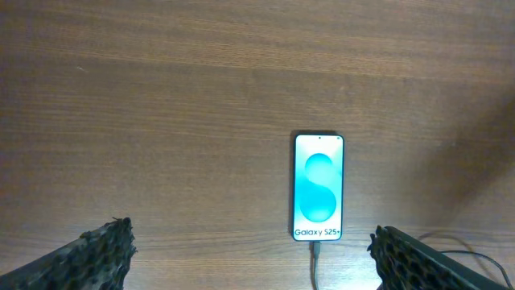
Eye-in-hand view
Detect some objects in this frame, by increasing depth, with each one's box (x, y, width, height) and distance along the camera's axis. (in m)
1. smartphone: [292, 134, 52, 107], 0.388 m
2. black charging cable: [311, 242, 203, 48], 0.396 m

